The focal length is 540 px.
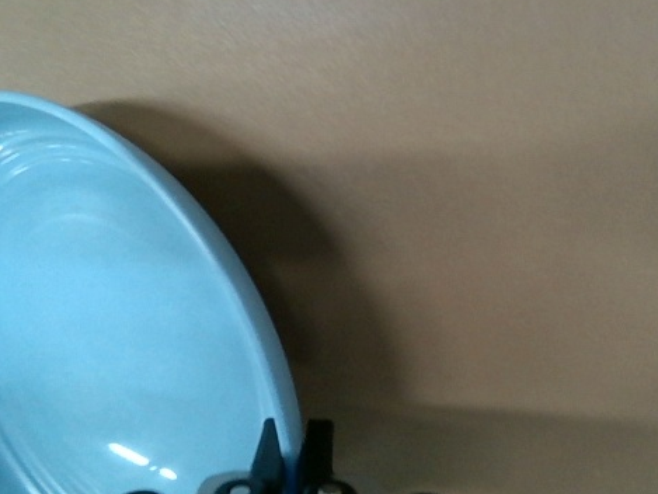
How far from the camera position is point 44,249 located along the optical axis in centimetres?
18.6

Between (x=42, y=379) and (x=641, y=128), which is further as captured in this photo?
(x=42, y=379)

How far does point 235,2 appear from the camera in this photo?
147 mm

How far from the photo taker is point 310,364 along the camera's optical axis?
171mm

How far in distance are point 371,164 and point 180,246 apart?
62 millimetres

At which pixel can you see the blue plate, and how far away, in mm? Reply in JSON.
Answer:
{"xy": [82, 338], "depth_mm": 193}

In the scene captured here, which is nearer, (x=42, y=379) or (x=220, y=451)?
(x=220, y=451)

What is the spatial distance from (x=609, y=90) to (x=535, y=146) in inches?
0.76

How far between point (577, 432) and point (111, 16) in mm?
179

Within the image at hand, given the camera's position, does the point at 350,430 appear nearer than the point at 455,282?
No

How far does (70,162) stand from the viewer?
0.547 feet

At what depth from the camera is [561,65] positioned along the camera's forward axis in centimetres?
12.1

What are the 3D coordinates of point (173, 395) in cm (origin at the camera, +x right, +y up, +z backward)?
(-5.3, -5.0, -18.3)

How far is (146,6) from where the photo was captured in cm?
15.7

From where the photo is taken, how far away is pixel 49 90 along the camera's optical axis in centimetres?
18.1

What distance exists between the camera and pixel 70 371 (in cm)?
20.1

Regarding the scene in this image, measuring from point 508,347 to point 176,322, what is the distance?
0.101 metres

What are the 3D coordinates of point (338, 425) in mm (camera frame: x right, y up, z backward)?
(3, -58, -174)
